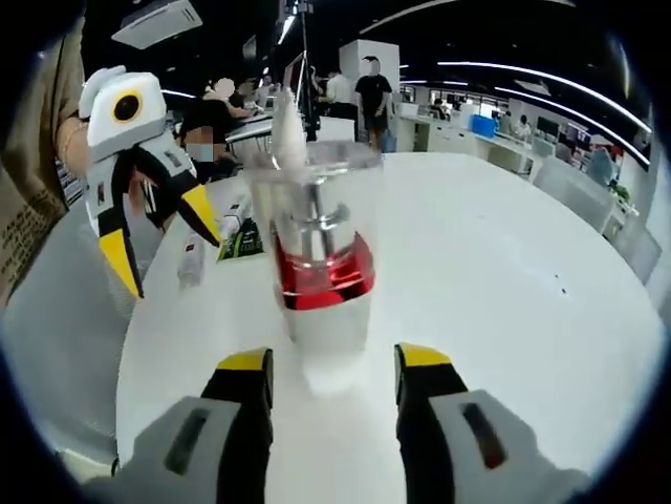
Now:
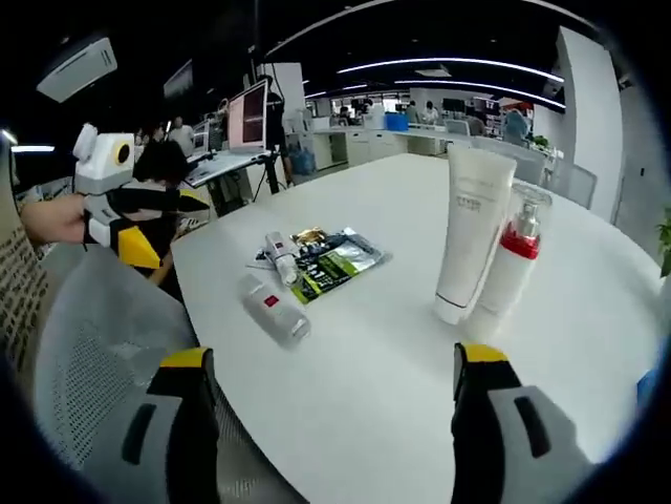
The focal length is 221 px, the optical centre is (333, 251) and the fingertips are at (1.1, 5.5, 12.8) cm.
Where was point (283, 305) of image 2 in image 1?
[191, 253]
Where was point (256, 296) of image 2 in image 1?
[187, 242]
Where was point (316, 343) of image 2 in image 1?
[200, 293]
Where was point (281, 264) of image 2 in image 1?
[223, 222]
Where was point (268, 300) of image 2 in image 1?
[189, 247]
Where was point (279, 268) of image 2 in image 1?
[222, 225]
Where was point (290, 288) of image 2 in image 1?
[222, 245]
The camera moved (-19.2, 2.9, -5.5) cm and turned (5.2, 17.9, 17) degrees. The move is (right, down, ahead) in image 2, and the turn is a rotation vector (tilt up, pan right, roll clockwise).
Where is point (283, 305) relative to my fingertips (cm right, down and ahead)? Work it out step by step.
Match in image 1: (191, 253)
Lens distortion: too large to triangulate
Depth by eye ≈ 23.7 cm
Right of the camera ≈ -5.6 cm
Down from the camera ≈ 6.1 cm
From the fingertips = (right, down, depth) - fingertips = (-5.6, 6.1, 23.7) - (1.1, 5.5, 12.8) = (-6.7, 0.6, 10.9) cm
Would closing now pinch that exact spot? no
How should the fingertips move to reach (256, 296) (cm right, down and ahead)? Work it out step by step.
Match in image 1: (187, 242)
Lens distortion: too large to triangulate
Depth by eye ≈ 25.5 cm
Right of the camera ≈ -9.5 cm
Down from the camera ≈ 5.5 cm
From the fingertips = (right, down, depth) - fingertips = (-9.5, 5.5, 25.5) - (1.1, 5.5, 12.8) = (-10.6, 0.0, 12.7) cm
Would closing now pinch that exact spot? no
